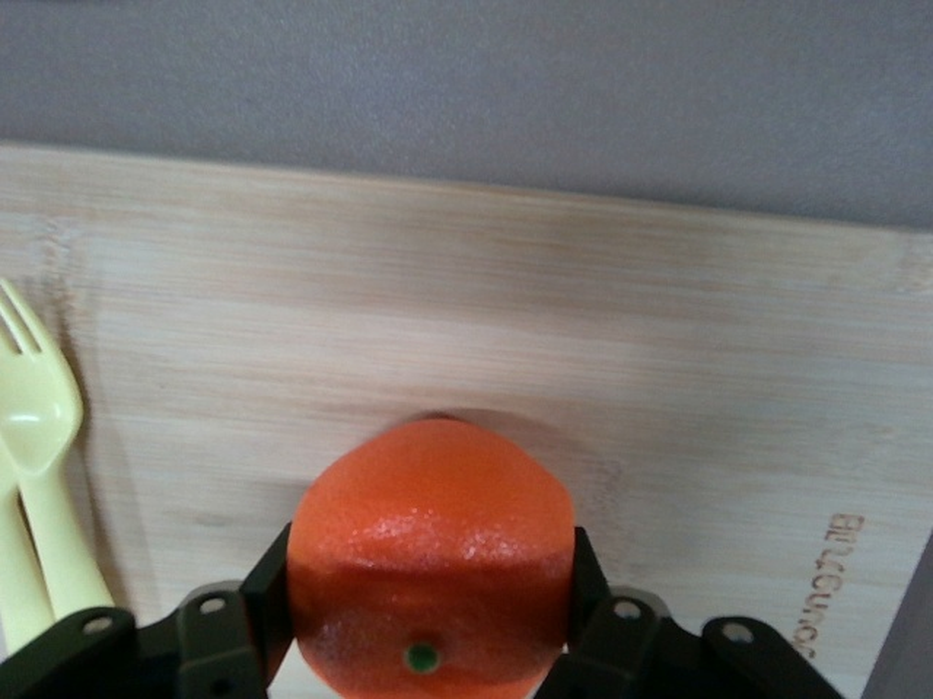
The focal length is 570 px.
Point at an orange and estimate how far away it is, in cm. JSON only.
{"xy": [432, 538], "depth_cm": 11.9}
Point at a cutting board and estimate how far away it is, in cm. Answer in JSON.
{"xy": [717, 372], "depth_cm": 15.8}
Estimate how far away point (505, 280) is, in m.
0.151
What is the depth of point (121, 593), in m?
0.187
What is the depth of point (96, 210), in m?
0.147
